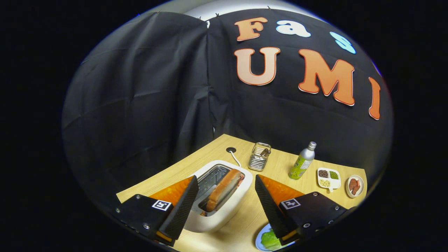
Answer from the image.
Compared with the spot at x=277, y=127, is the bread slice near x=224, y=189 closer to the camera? yes
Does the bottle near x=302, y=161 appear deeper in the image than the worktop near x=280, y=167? no
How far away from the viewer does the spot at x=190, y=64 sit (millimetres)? about 646 mm
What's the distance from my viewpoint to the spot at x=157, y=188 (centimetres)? about 30.3 cm
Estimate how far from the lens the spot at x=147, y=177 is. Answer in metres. about 0.606 m
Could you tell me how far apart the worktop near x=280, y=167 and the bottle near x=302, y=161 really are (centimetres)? about 13.7 cm
